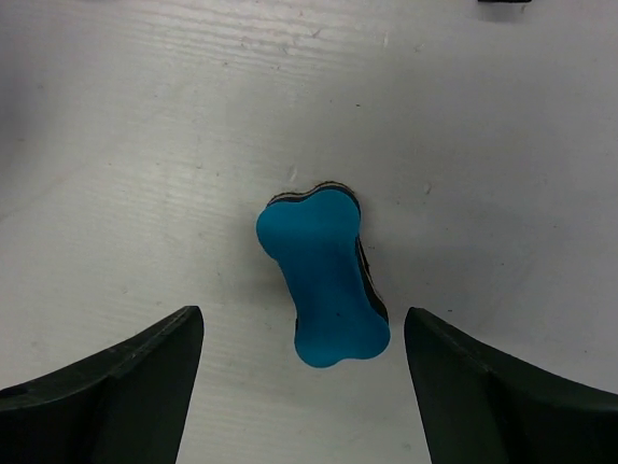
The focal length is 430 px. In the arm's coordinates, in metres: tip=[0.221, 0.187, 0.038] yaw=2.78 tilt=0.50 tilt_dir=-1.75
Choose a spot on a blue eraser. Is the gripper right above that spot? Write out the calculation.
Blue eraser: at (307, 230)
Spot straight below the gripper: (299, 290)
Gap right in the image ~ 0.003 m
Gap up in the image ~ 0.024 m
Image right, in the arm's axes = (cos(yaw), sin(yaw)) = (cos(2.78), sin(2.78)) = (-0.935, 0.354)
Image up, in the arm's axes = (-sin(yaw), cos(yaw)) = (-0.354, -0.935)
Move = gap right * image right + gap up * image up = 0.003 * (-0.935, 0.354) + 0.024 * (-0.354, -0.935) = (-0.011, -0.021) m
Target = tip + move = (0.221, 0.187) + (-0.011, -0.021) = (0.210, 0.166) m
Length of the move = sqrt((-0.011)**2 + (-0.021)**2) = 0.024 m
Lined up (within 0.02 m)? 0.024 >= 0.02, so no
